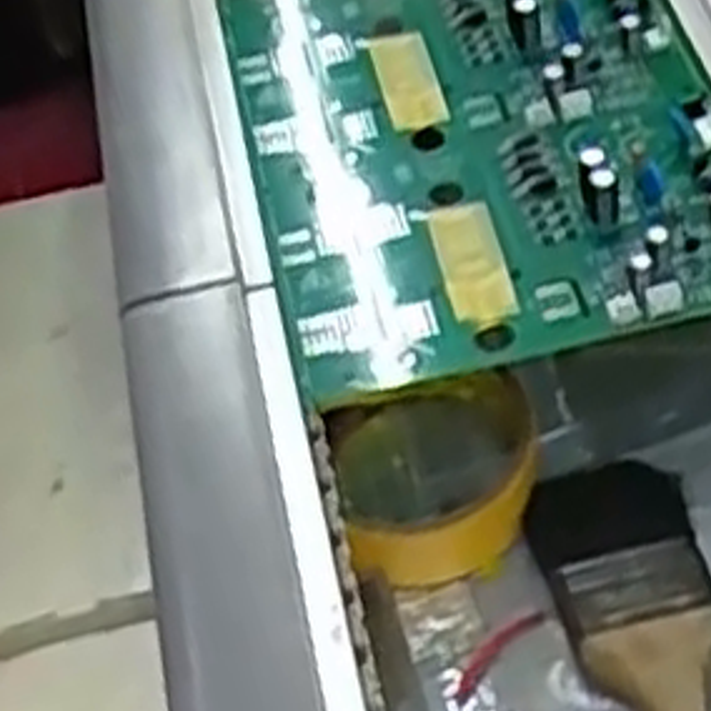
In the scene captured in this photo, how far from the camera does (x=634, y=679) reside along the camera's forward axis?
1.557 feet

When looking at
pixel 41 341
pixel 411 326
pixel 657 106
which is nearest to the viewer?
pixel 411 326

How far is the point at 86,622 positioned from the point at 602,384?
260 millimetres

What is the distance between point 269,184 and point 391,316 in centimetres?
7.7

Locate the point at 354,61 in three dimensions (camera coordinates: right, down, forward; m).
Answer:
(0.000, -0.107, 0.578)

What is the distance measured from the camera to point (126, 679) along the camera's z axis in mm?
681

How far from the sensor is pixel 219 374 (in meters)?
0.476

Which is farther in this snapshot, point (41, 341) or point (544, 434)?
point (41, 341)

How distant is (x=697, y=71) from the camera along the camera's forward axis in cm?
55.5

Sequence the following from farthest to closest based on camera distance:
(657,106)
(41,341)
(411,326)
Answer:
(41,341), (657,106), (411,326)

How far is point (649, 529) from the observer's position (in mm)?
513

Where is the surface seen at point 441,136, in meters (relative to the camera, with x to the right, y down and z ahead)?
(0.030, -0.076, 0.551)

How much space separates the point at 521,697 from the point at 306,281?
14.6 centimetres

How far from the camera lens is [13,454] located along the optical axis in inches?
30.63

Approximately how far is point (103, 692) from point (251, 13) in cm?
28.7

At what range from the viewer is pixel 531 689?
494mm

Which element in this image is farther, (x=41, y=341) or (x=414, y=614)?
(x=41, y=341)

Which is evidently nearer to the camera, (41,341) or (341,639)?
(341,639)

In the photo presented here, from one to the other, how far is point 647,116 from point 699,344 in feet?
0.289

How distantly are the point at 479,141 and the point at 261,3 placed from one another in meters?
0.111

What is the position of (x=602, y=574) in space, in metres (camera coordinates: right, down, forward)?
(0.078, 0.070, 0.503)

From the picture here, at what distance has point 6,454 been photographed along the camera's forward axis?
0.779m

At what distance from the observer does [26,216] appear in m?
0.885
